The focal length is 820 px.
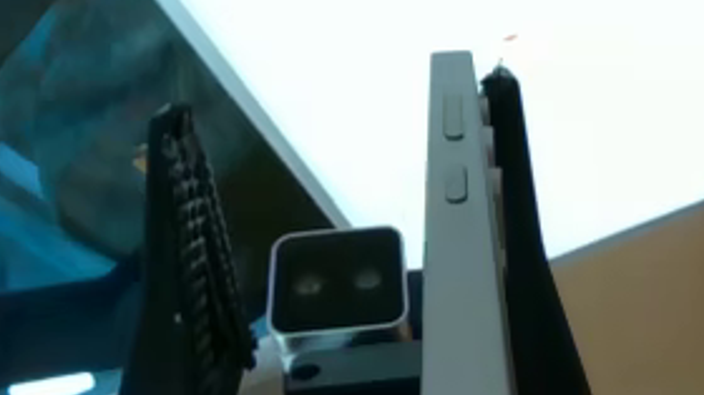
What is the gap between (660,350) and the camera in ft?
2.53

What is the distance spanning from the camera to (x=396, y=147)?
0.67 metres

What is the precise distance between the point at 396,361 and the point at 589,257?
688 millimetres

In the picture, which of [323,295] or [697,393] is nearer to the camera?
[323,295]

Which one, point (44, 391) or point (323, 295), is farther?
point (44, 391)

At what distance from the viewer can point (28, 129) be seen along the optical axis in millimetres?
620

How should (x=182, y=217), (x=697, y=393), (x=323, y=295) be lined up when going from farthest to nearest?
(x=697, y=393) > (x=323, y=295) > (x=182, y=217)

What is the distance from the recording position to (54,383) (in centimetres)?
92.5

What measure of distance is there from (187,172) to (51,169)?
52.5cm

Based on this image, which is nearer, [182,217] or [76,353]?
[182,217]

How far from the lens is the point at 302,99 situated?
616 mm

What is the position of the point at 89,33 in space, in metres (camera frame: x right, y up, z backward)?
(-0.164, 0.102, -0.562)

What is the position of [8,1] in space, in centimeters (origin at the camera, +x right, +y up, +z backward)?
(-20.2, 11.5, -53.5)

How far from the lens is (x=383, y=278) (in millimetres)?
251

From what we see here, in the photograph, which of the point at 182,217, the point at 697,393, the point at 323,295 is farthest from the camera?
the point at 697,393

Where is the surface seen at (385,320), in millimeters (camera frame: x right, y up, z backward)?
(10, -36, -239)

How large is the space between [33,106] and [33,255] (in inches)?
7.08

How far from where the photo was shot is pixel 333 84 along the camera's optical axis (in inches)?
23.93

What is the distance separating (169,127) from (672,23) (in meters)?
0.54

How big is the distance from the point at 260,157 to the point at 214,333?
512 mm

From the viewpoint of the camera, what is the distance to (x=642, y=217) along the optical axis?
0.84m

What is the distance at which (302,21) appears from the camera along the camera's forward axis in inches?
22.00

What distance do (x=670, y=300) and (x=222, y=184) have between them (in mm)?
452
